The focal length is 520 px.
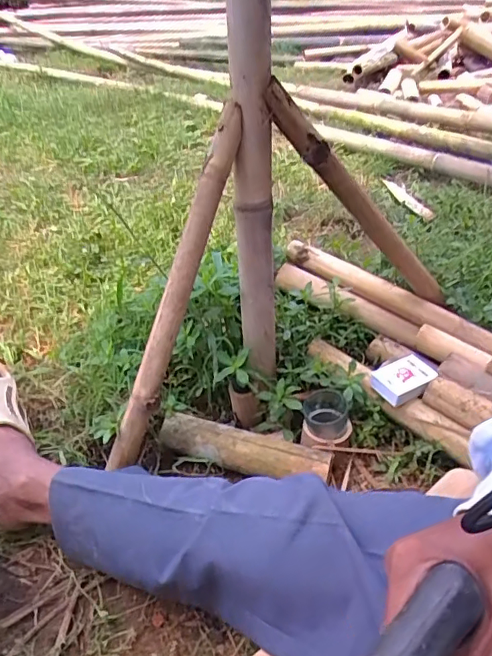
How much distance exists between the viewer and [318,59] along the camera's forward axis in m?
2.470

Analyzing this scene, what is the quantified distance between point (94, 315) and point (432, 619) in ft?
2.756

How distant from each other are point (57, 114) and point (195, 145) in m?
0.697

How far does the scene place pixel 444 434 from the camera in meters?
0.800

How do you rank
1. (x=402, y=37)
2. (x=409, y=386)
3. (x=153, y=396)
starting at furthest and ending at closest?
(x=402, y=37)
(x=409, y=386)
(x=153, y=396)

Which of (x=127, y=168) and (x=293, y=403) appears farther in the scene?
(x=127, y=168)

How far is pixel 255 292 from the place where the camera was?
0.838 m

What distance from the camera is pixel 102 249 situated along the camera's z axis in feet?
3.804

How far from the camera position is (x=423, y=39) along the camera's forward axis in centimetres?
237.1

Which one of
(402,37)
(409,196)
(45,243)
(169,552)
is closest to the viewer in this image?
(169,552)

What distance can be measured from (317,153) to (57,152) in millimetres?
1245

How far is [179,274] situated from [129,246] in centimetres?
51.3

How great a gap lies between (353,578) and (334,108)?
1.735m

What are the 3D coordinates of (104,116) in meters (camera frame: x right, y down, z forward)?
(-0.551, -0.822, 2.015)

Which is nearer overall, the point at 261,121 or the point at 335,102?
the point at 261,121

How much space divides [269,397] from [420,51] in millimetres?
2110

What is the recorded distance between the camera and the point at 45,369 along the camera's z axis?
913 mm

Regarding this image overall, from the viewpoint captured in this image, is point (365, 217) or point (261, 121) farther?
point (365, 217)

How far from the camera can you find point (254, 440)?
0.810 metres

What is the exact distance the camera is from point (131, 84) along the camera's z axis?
224.2cm

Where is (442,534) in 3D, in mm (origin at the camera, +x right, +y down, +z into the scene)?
(117, 123, 309)

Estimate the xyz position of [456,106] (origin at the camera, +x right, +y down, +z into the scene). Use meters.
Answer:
(0.759, -0.800, 1.872)

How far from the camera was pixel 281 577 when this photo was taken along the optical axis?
19.40 inches
